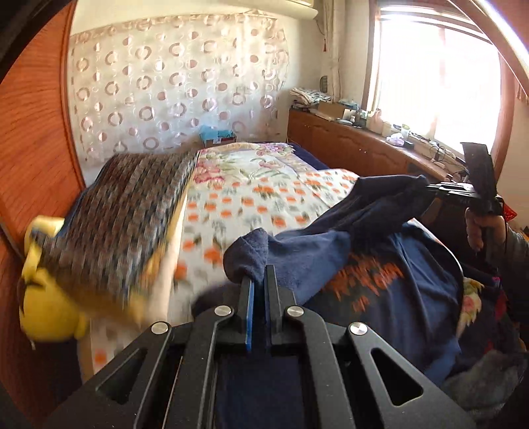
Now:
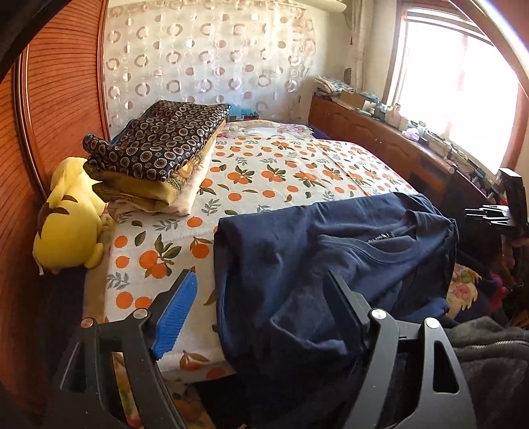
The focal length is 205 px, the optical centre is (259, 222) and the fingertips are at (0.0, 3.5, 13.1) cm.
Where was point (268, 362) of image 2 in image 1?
out of view
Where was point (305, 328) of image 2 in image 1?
out of view
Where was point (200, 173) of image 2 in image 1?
[170, 260]
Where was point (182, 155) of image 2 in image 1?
[140, 257]
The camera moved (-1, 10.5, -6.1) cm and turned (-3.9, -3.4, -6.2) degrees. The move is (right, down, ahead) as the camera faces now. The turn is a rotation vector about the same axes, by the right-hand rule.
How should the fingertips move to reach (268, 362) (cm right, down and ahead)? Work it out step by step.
In image 1: out of view, so can't triangulate
Estimated depth ≈ 13.6 cm
Right of the camera ≈ 0.7 cm
Down from the camera ≈ 11.3 cm
From the fingertips = (right, down, depth) - fingertips = (0.7, 11.3, 13.6) - (0.0, 3.5, 13.1) = (0.7, 7.8, 0.5) cm
Between the fingers? no
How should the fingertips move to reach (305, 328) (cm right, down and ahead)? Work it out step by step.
In image 1: out of view, so can't triangulate
Estimated depth ≈ 14.9 cm
Right of the camera ≈ 3.7 cm
Down from the camera ≈ 8.7 cm
From the fingertips = (right, down, depth) - fingertips = (3.7, 8.7, 14.9) - (0.0, 3.5, 13.1) = (3.7, 5.2, 1.8) cm
Between the fingers? no
